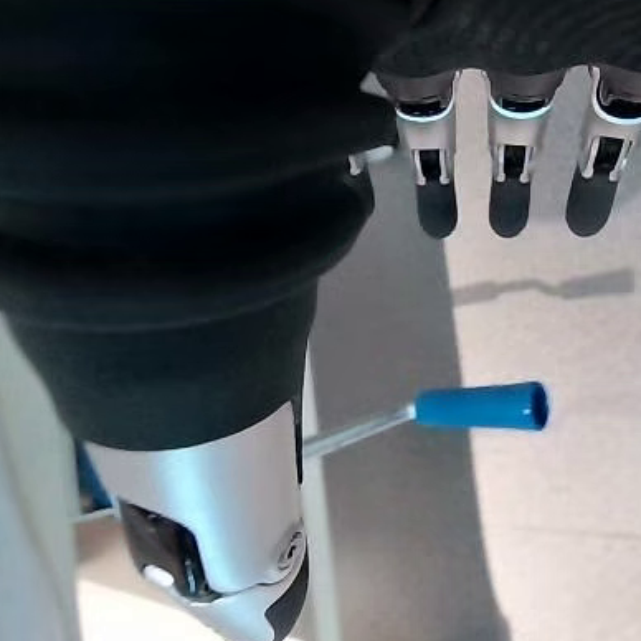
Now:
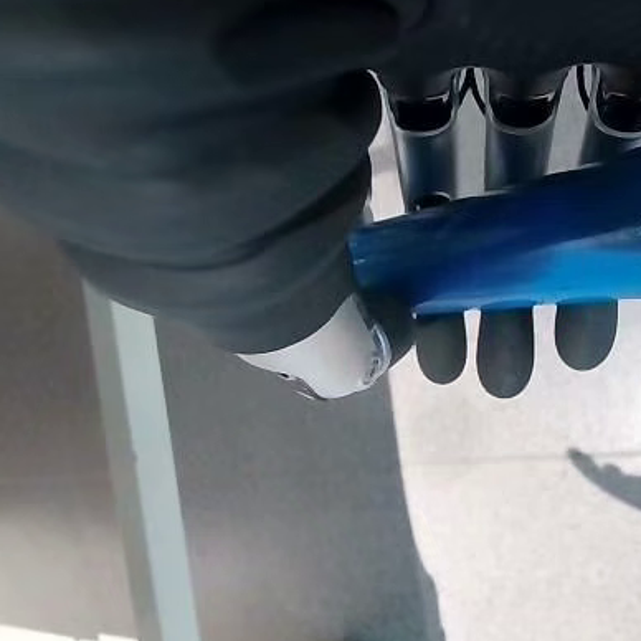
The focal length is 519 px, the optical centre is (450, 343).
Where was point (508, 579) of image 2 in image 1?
[564, 627]
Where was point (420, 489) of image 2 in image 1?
[498, 547]
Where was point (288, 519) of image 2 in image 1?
[401, 559]
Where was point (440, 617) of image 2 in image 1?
out of view
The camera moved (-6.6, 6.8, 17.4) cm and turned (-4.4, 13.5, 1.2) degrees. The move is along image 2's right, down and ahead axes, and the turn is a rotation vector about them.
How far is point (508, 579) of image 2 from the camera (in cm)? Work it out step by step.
In image 1: (564, 627)
Lens distortion: small
With the camera's turn undone = (564, 627) rotated by (4.4, -13.5, -1.2) degrees = (443, 570)
Shift in x = 443 - 508 = -65 px
Pixels from centre = 443 - 450 = -7 px
Depth = (focal length × move right - pixels from centre × move ahead) / shift = (519 × (-6.6) - (-7) × 17.4) / (-65) = (-3425.4 - (-121.8)) / (-65) = -3303.6 / (-65) = 50.8 cm
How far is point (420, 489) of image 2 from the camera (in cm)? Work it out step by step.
In image 1: (498, 547)
Lens distortion: small
With the camera's turn undone = (498, 547) rotated by (4.4, -13.5, -1.2) degrees = (379, 503)
Shift in x = 379 - 420 = -41 px
Pixels from centre = 379 - 450 = -71 px
Depth = (focal length × move right - pixels from centre × move ahead) / shift = (519 × (-6.6) - (-71) × 17.4) / (-41) = (-3425.4 - (-1235.4)) / (-41) = -2190 / (-41) = 53.4 cm
